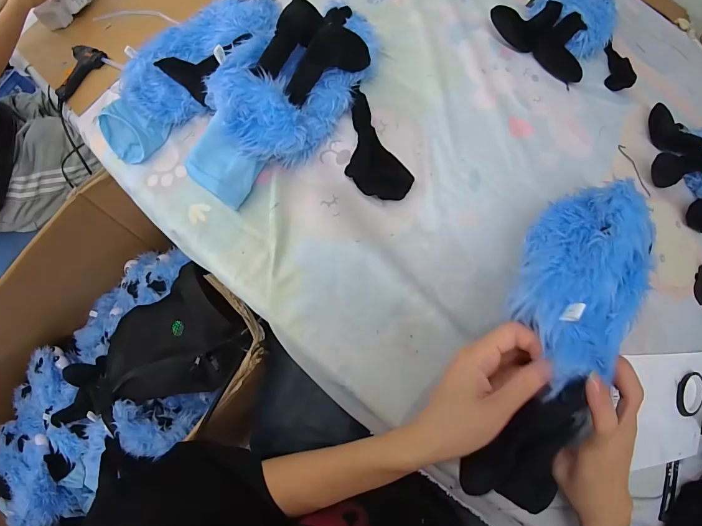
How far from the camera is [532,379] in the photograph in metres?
0.22

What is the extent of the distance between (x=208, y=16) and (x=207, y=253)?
1.073ft

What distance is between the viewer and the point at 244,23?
402 millimetres

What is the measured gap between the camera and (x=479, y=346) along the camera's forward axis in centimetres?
24.6

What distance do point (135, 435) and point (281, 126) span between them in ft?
1.44

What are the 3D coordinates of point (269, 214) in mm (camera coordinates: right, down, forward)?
(-79, -47, 364)

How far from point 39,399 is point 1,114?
1.926 feet

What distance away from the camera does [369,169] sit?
0.37 metres

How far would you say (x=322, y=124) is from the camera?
38.2 centimetres

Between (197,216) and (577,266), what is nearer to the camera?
(577,266)

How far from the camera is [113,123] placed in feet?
1.25

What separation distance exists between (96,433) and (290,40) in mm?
611

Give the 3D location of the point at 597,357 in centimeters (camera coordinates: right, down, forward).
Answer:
(16.1, 6.2, 20.3)

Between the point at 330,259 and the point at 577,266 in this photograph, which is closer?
the point at 577,266

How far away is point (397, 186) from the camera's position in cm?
37.0

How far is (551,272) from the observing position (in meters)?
0.24

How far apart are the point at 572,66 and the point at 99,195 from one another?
2.408 feet

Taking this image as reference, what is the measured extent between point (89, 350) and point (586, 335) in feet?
2.56

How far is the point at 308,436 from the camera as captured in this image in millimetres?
437

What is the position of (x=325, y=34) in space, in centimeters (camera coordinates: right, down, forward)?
(-1.8, -23.2, 34.0)
